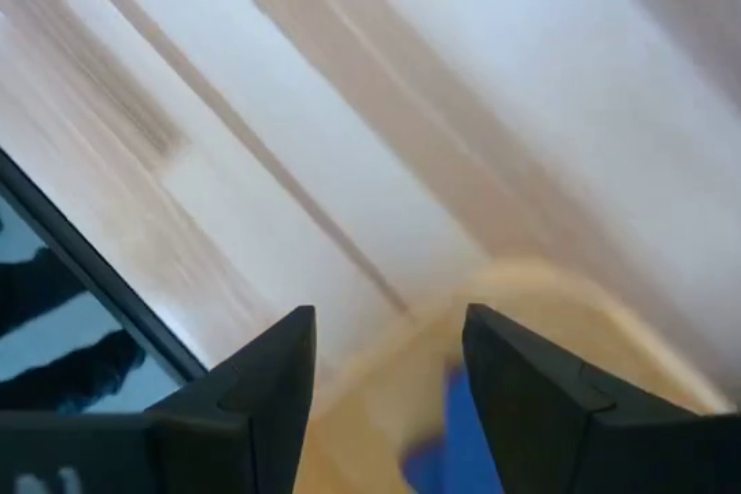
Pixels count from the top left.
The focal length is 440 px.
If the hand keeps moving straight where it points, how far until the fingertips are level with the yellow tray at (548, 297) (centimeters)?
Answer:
6.4 cm.
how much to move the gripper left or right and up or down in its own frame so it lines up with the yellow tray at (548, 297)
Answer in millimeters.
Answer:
70 mm right, then 24 mm down.
